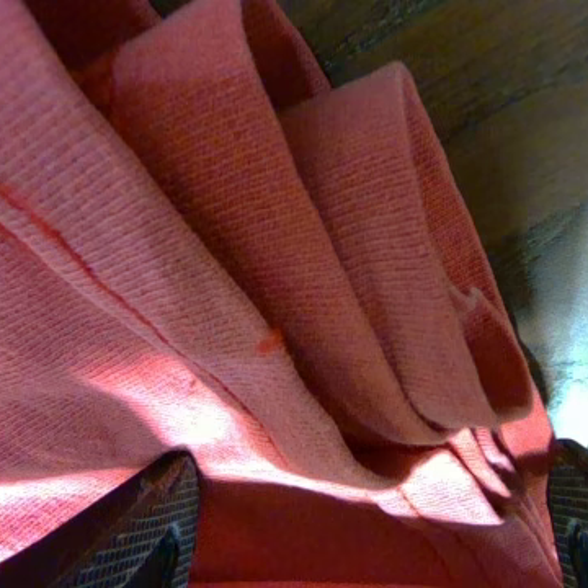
whats the distance gripper tips -> the fabric at <169, 268>
In centimeters, please. Just the number.
5.6
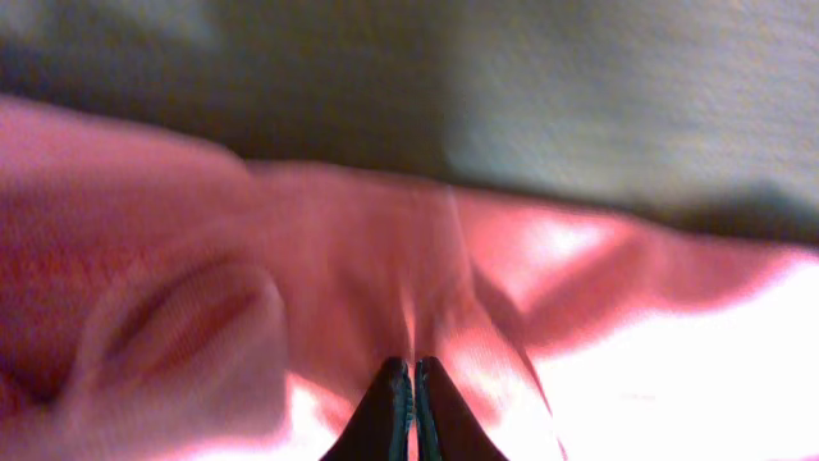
whats the distance gripper tips -> the fabric at <220, 282>
In centimeters, please. Just the number.
4.7
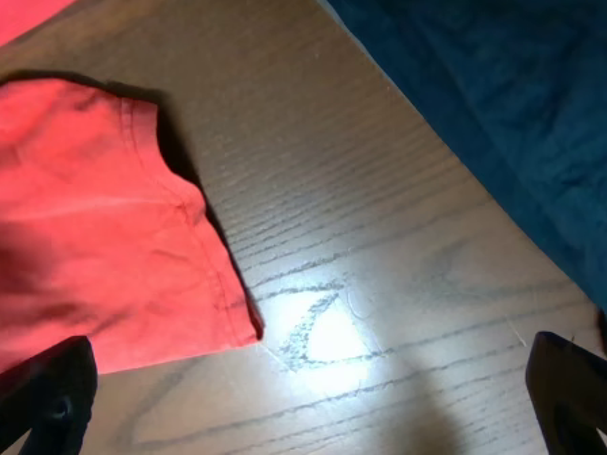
whats the distance gripper tips -> the fabric at <565, 68>
In centimeters, please. Just the number.
19.1
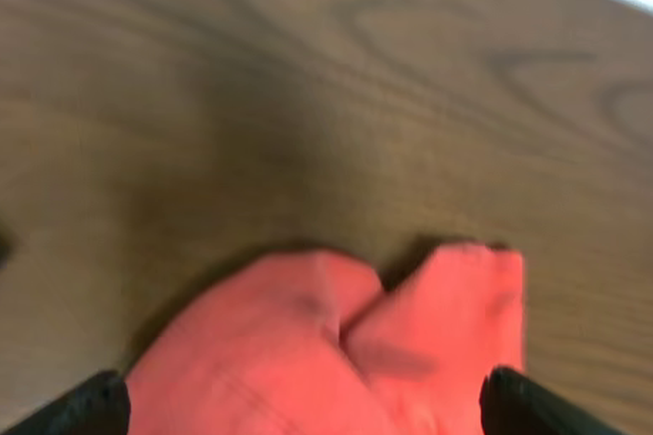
whats the distance gripper tips -> the fabric at <308, 380>
In centimeters, please. Just the number.
11.5
